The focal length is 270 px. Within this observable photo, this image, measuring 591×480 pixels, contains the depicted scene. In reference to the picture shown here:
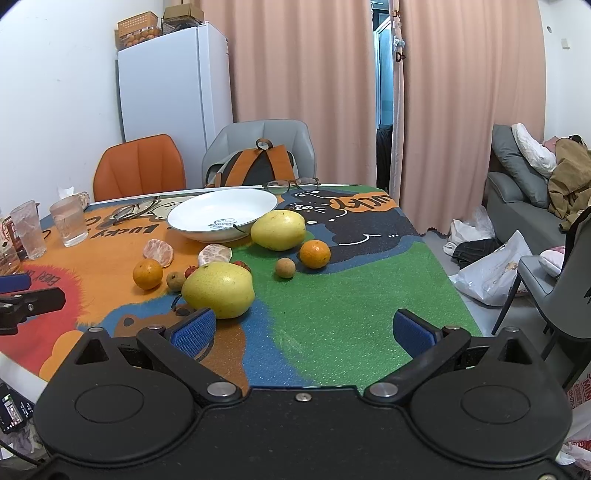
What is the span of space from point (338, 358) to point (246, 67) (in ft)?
5.752

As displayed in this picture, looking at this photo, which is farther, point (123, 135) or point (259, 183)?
point (123, 135)

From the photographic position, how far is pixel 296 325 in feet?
0.916

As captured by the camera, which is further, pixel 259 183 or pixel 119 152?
pixel 119 152

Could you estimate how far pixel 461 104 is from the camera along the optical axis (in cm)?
147.5

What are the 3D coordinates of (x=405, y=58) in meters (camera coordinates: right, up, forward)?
(0.631, 1.151, 1.344)

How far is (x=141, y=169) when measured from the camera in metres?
1.150

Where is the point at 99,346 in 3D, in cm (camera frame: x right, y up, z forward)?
(-6.9, -3.4, 6.9)

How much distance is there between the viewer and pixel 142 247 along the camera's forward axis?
0.441 metres

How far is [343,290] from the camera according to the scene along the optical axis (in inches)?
12.87

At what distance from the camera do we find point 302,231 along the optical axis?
394 mm

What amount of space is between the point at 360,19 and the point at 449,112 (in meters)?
0.844

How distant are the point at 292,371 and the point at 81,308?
0.309 m

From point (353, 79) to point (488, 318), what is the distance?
1.594 meters

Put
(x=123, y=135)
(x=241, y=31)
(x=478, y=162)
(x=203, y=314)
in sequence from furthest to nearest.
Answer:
(x=478, y=162)
(x=241, y=31)
(x=123, y=135)
(x=203, y=314)

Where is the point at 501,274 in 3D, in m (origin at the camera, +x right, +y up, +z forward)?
(1.090, -0.170, 1.227)

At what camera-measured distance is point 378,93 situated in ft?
4.987

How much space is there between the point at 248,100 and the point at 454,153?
142.2 centimetres

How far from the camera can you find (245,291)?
10.61 inches

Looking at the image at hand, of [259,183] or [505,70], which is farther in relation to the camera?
[505,70]

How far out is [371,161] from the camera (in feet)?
5.531

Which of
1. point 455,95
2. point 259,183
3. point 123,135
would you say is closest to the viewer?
point 259,183

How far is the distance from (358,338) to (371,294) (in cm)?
7.3
